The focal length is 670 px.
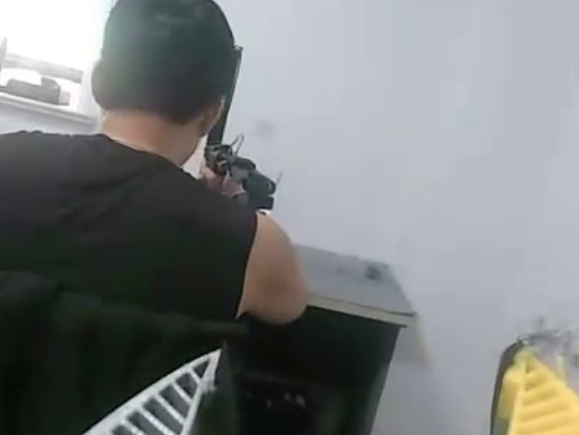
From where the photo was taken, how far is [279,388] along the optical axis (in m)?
1.882

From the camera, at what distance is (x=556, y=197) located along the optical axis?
1.587 meters

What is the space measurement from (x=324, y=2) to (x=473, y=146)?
1.657 feet

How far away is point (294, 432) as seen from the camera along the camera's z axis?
1906 millimetres

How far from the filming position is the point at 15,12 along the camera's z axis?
155.9cm

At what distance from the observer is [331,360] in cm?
187.4

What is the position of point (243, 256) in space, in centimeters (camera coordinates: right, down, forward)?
(-5.1, 4.3, 72.7)

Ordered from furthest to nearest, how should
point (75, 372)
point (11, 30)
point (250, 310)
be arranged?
point (11, 30), point (250, 310), point (75, 372)

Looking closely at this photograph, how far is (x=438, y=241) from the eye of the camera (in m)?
1.732

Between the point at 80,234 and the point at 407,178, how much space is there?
114.9 cm

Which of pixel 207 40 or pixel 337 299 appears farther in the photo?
pixel 337 299

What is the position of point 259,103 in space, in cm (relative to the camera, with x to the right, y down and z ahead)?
(-7.4, -27.8, 164.3)

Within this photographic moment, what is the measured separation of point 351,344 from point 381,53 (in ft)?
2.589

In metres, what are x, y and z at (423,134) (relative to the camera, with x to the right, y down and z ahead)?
(0.335, -0.207, 1.667)

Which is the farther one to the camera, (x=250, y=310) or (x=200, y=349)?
(x=250, y=310)

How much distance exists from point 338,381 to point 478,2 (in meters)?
1.063

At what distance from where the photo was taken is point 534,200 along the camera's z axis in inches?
65.26

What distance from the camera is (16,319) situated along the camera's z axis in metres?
0.503

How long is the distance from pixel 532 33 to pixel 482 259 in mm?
563

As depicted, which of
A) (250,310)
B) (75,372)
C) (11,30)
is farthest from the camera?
(11,30)

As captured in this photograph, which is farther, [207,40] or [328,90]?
[328,90]

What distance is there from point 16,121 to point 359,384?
1.137 m

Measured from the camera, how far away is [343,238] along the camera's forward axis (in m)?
1.746
